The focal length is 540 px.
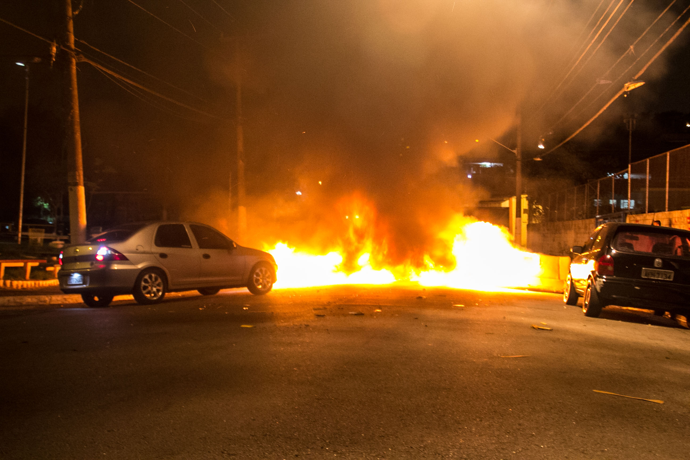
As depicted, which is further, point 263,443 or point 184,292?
point 184,292

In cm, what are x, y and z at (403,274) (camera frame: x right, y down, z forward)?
(186, 139, 1717)

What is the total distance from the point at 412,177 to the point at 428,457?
1751 cm

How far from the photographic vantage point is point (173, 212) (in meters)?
34.4

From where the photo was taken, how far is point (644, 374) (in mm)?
5039

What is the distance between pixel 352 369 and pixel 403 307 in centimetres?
447

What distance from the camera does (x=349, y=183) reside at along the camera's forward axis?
20750mm

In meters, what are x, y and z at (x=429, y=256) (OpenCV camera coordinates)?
(2.71, 0.86, 17.50)

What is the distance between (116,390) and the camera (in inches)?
161

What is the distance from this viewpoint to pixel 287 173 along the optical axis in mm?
26031

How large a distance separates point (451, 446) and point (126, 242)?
24.3ft

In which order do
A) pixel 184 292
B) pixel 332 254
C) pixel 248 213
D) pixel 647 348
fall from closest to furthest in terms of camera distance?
pixel 647 348 < pixel 184 292 < pixel 332 254 < pixel 248 213

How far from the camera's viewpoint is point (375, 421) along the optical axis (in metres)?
3.51

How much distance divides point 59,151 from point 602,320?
38.8m

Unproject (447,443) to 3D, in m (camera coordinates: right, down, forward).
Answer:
(0.60, 1.25, 3.18)

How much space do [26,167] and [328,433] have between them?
140 feet

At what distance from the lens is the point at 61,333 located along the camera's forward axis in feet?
20.6

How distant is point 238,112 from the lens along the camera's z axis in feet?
64.3

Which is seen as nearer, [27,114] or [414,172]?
[414,172]

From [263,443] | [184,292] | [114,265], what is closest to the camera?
[263,443]

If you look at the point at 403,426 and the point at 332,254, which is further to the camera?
the point at 332,254

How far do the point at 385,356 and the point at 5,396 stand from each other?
318 cm

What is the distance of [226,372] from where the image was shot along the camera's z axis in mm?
4652
